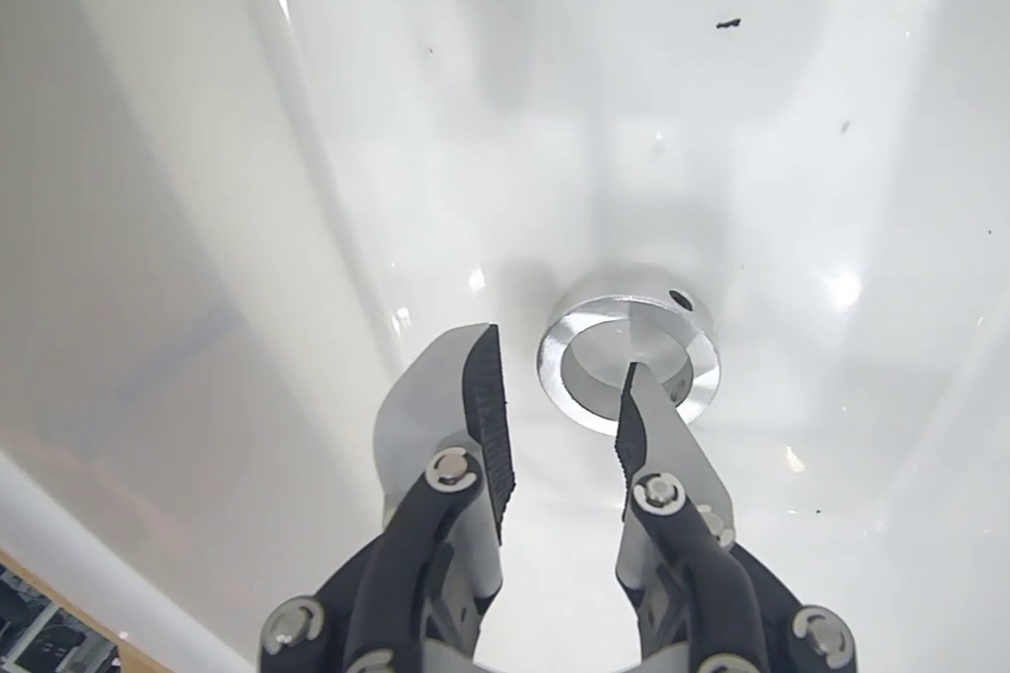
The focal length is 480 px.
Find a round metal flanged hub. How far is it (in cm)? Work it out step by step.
Location: (617, 316)
Opposite edges: (537, 363), (714, 335)
Span in the image = √((714 - 537)² + (363 - 335)²) = 179 px
Real span ≈ 4.8 cm
Depth = focal length × real span / span in the image = 480 × 4.8 / 179 = 12.9 cm
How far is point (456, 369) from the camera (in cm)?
10.5
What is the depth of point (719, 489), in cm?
9.4
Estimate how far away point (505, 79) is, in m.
0.101
